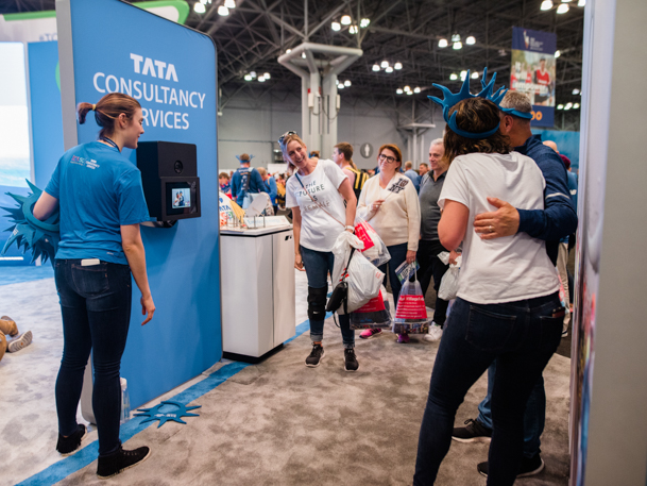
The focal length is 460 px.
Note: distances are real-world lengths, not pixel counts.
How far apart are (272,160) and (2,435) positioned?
2053 cm

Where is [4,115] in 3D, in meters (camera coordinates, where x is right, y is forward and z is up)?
(-4.37, 6.19, 1.75)

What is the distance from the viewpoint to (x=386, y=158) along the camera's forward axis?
3.39 m

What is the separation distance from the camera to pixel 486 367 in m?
1.34

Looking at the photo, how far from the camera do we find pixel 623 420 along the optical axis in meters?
1.02

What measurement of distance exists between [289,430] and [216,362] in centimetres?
102

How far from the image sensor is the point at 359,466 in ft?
6.37

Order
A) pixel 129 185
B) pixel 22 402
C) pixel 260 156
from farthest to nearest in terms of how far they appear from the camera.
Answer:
1. pixel 260 156
2. pixel 22 402
3. pixel 129 185

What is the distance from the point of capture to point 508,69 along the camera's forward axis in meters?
18.7

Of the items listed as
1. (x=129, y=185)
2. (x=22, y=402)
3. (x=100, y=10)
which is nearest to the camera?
(x=129, y=185)

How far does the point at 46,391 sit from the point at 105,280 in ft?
4.75

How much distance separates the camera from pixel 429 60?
56.8 feet

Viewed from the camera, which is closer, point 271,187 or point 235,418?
point 235,418

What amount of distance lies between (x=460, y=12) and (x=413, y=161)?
12.1 metres

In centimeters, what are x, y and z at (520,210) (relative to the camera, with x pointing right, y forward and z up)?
(54, 127, 9)

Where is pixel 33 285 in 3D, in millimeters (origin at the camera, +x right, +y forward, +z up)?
(-3433, 5353, -503)

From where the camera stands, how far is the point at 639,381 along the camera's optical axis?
1006 millimetres

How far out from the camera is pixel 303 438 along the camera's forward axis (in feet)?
7.05

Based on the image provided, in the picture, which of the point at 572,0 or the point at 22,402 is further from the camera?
the point at 572,0

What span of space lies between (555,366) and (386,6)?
1118cm

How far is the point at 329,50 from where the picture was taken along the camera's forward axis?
1026 centimetres

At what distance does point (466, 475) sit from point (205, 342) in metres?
1.74

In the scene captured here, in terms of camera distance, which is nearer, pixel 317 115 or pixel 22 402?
pixel 22 402
